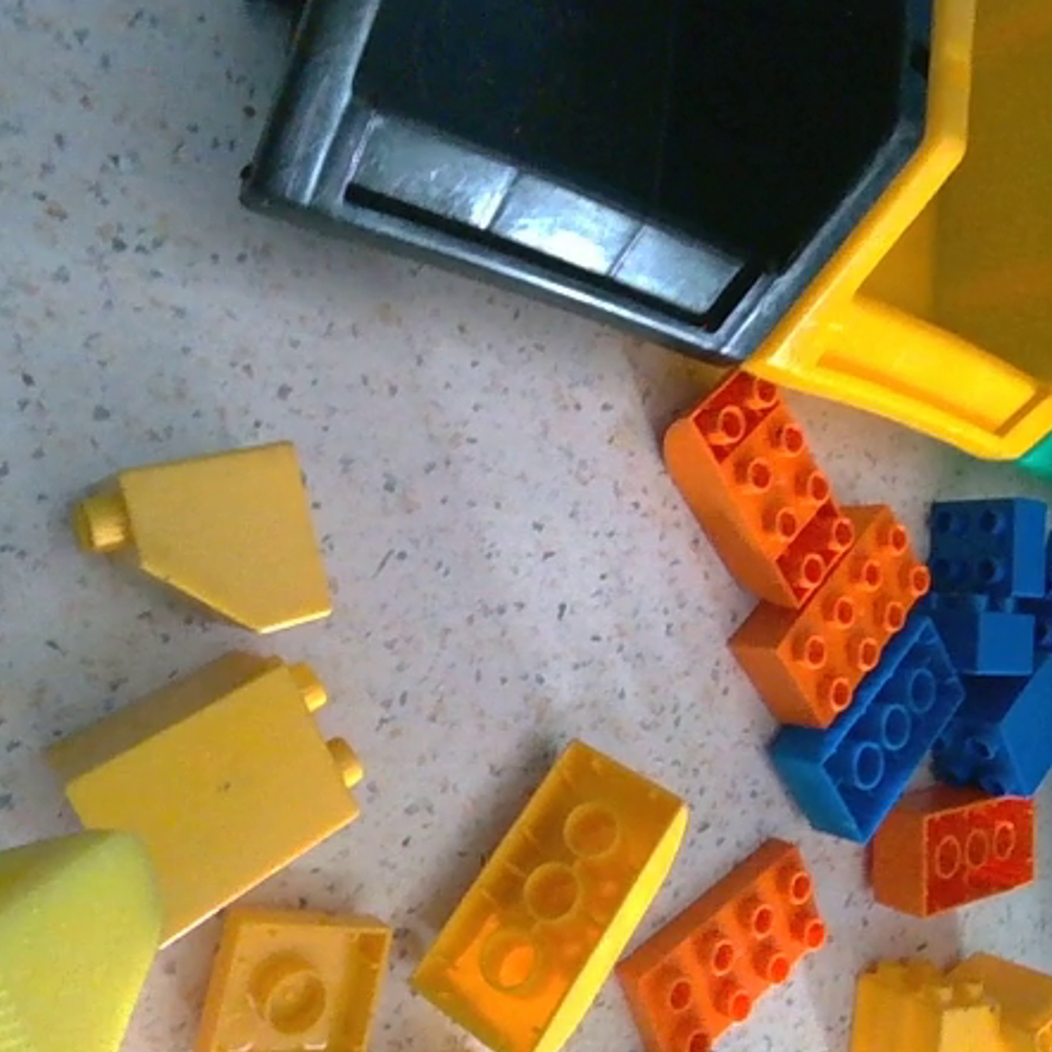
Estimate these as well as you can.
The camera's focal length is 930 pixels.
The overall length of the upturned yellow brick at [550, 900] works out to 0.06m.
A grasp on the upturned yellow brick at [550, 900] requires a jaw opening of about 0.03m.
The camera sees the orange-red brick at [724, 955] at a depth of 0.25m.
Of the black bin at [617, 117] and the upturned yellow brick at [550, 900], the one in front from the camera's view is the upturned yellow brick.
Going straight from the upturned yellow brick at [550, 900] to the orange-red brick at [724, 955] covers 0.07m.
